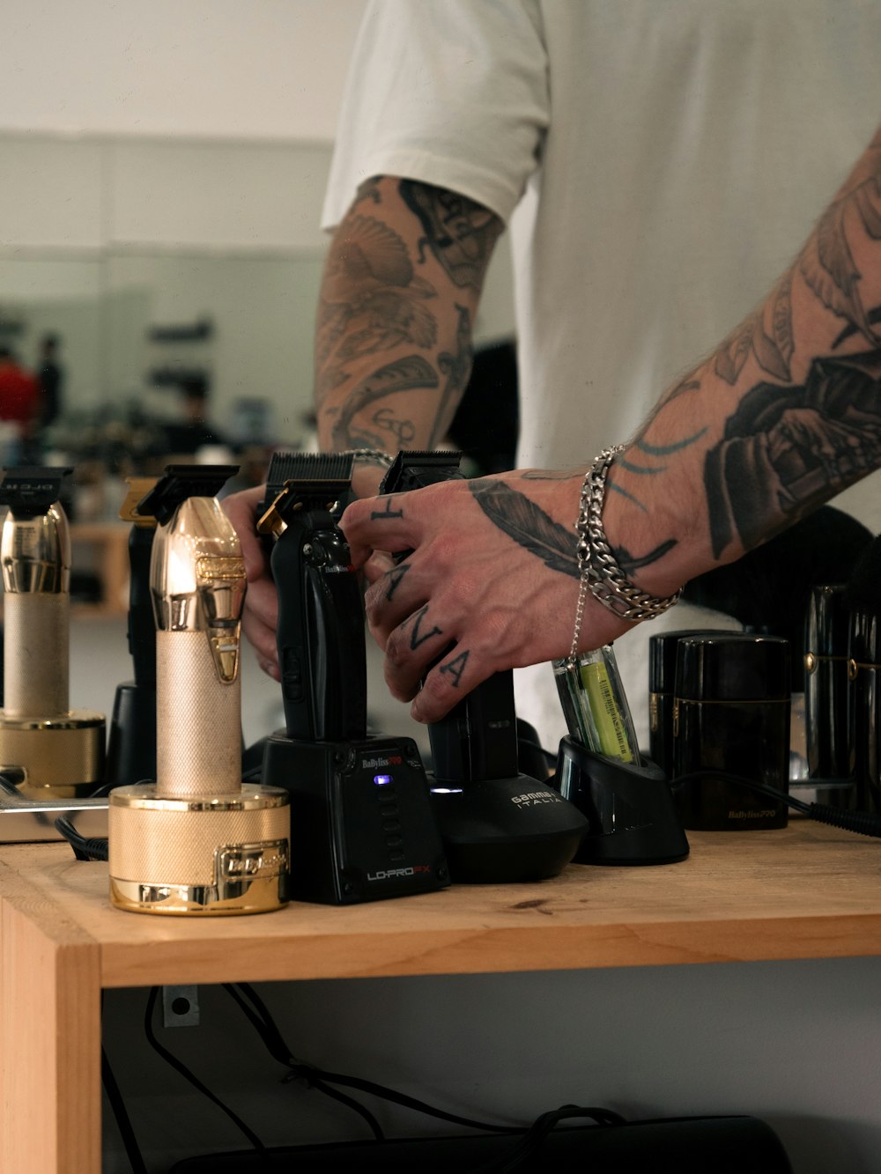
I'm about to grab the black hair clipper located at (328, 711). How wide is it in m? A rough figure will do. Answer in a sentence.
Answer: It's about 0.05 m across.
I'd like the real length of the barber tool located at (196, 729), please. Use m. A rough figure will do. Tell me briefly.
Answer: 0.20 m or so.
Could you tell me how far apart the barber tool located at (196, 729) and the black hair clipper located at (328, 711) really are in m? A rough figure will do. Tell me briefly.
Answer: About 0.07 m.
